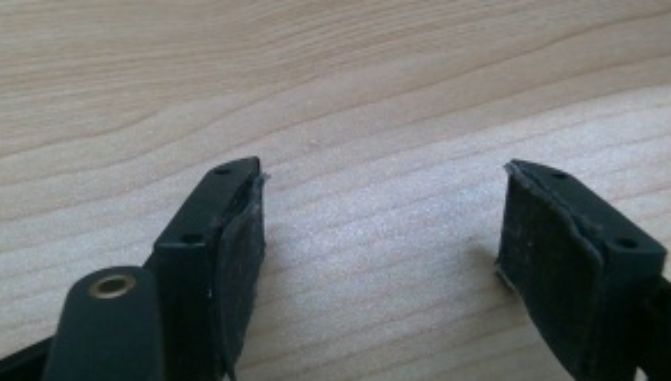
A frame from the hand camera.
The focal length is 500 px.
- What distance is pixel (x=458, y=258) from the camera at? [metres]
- 0.111 meters.
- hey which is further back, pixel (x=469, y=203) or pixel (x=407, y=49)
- Pixel (x=407, y=49).
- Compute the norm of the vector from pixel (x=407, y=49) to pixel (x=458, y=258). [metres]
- 0.063 meters.
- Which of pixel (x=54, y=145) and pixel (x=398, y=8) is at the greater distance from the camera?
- Pixel (x=398, y=8).
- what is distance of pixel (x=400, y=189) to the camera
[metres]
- 0.119 meters.
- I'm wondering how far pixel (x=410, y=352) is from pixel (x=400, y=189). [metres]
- 0.037 meters.
